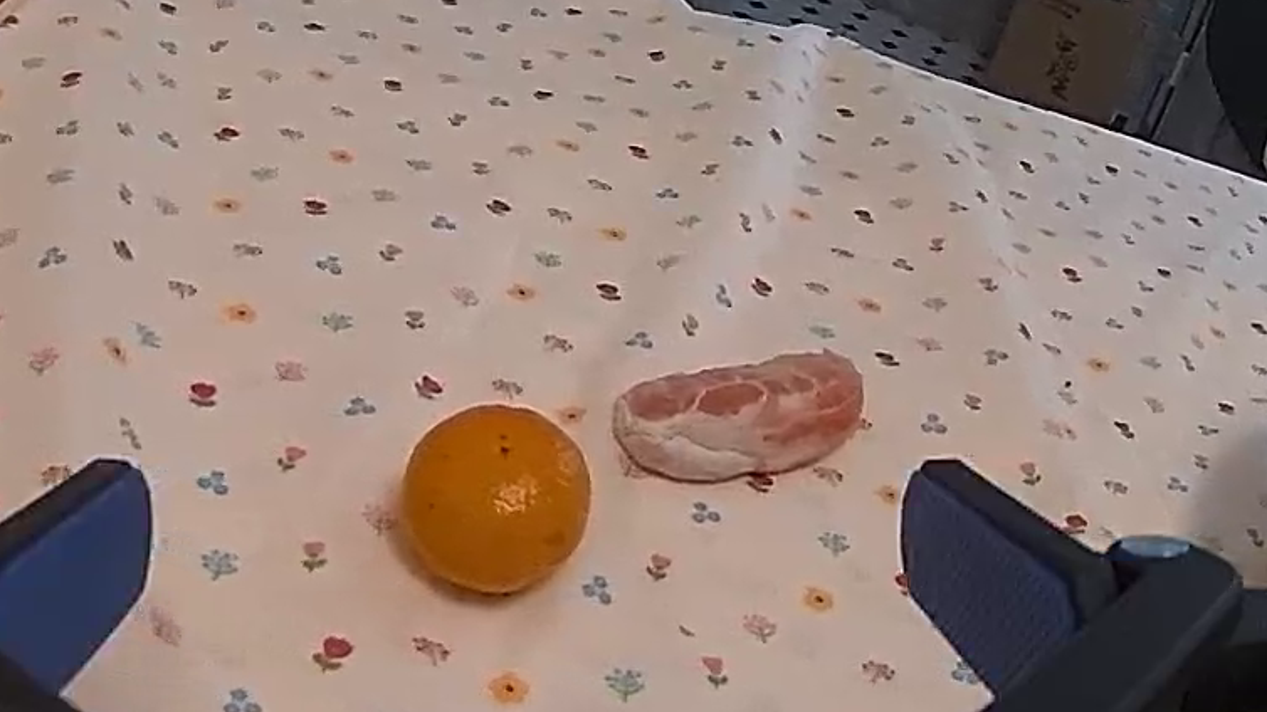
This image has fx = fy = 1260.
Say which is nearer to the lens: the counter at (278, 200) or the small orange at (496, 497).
The small orange
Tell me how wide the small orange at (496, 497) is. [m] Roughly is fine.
0.04 m
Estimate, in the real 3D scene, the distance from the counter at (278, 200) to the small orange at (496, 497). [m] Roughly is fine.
0.15 m
